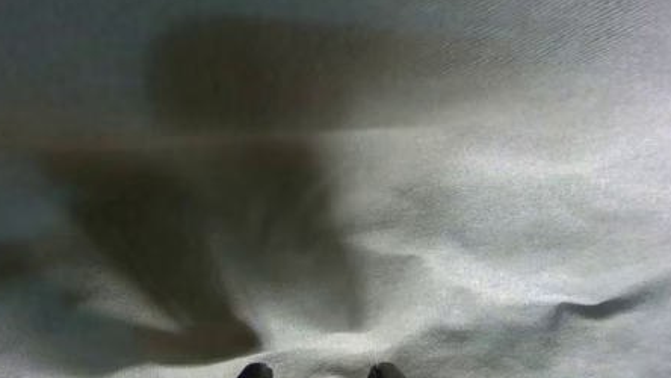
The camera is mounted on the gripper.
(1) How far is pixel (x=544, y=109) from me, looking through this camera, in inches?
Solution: Depth: 3.7 inches.
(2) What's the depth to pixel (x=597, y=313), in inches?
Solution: The camera is 5.2 inches from pixel (x=597, y=313).
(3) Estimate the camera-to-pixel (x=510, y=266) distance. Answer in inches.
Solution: Its depth is about 4.5 inches.
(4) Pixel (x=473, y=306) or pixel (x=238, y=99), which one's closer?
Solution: Pixel (x=238, y=99) sits closer.
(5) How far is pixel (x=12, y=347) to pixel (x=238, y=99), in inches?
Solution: About 2.6 inches apart.
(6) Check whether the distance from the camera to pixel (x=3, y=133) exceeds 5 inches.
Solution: No
